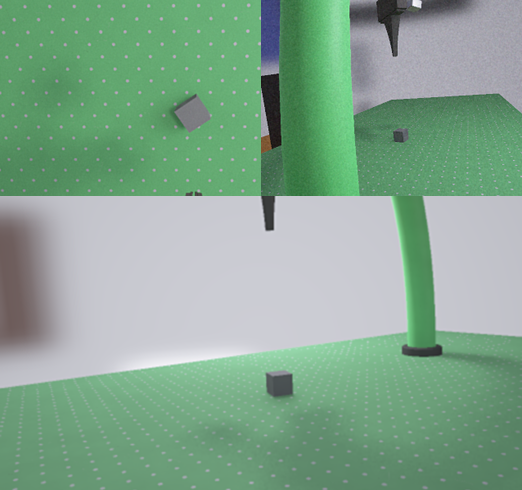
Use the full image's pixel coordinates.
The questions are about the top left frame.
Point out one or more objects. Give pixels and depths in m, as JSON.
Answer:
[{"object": "cube", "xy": [192, 113], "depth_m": 0.361}]

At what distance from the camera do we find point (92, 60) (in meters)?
0.414

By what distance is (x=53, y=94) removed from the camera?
1.426 ft

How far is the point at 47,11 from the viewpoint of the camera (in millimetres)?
417

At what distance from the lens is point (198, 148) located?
0.401 meters

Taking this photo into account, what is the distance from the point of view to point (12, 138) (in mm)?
459

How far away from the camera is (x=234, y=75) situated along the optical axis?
37.4 centimetres

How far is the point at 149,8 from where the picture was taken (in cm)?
38.5

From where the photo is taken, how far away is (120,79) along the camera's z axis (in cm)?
41.0
